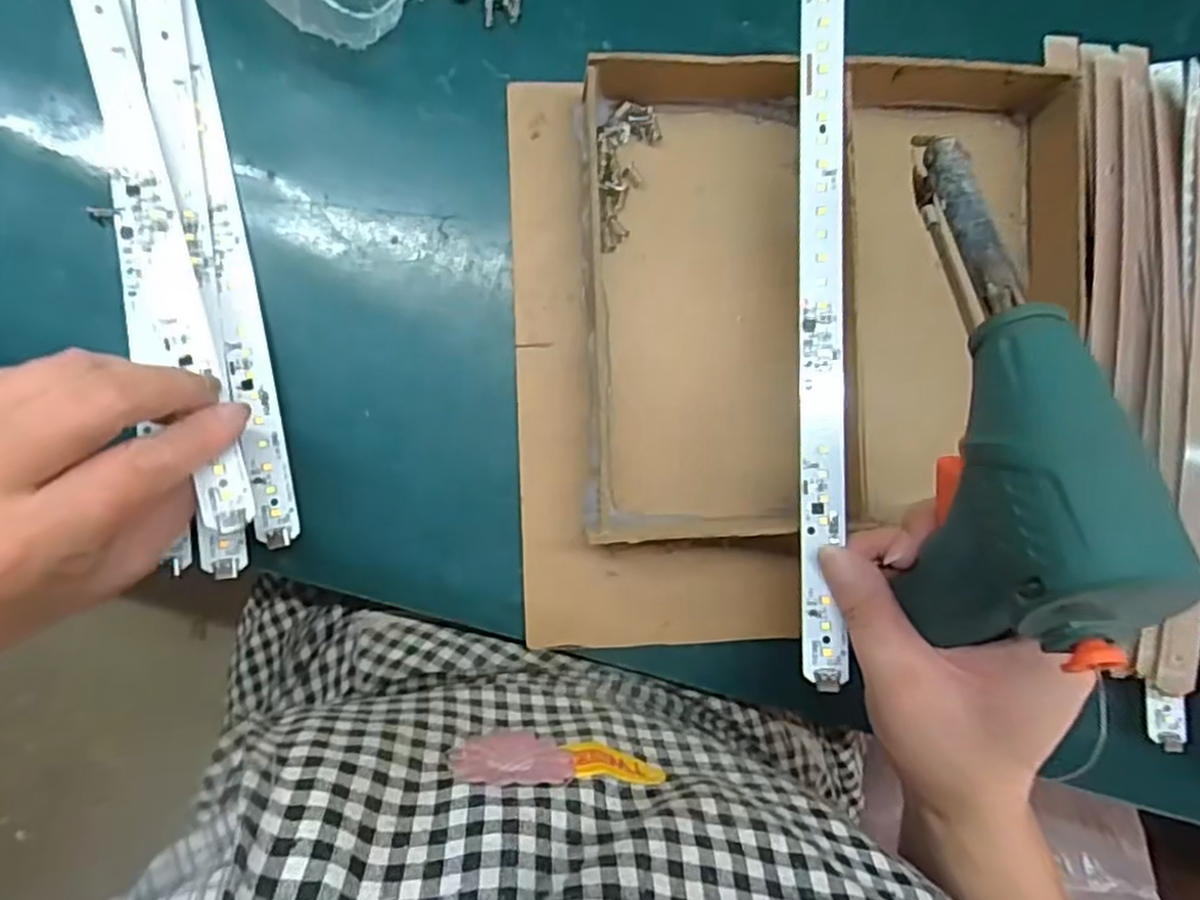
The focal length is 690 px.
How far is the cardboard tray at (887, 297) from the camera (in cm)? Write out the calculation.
Opposite edges: (587, 300), (1084, 300)
Physical size ≈ 22.4 cm
Size in the image = 1084 − 587 = 497 px
Distance from the camera = focal length × physical size / size in the image = 690 × 22.4 / 497 = 31.1 cm
